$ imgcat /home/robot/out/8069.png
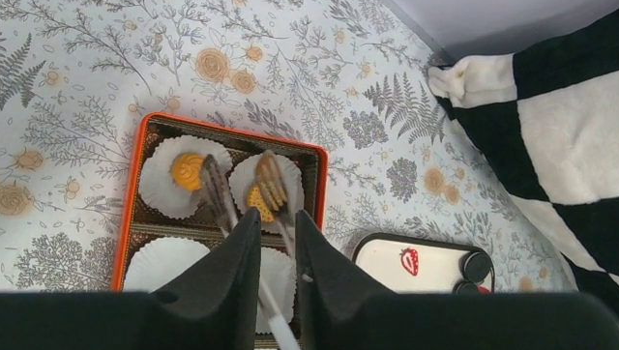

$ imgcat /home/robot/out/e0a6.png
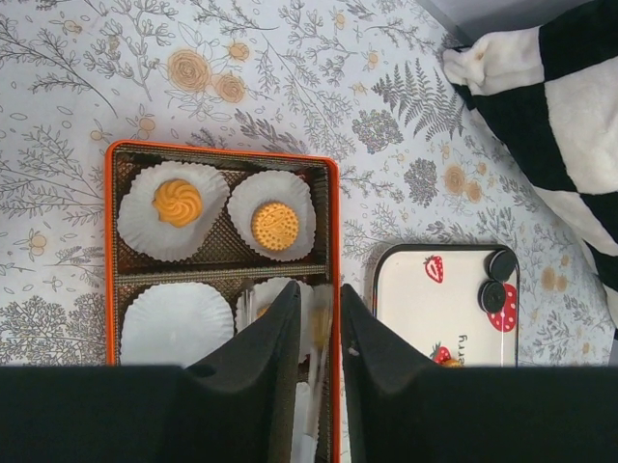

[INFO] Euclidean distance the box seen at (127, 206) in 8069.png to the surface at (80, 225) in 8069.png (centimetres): 6
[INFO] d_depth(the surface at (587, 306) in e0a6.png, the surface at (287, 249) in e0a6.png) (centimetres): 29
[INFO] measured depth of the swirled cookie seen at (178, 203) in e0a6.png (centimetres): 37
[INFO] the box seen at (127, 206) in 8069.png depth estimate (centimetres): 36
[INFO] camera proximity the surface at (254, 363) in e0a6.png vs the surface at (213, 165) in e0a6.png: surface at (254, 363) in e0a6.png
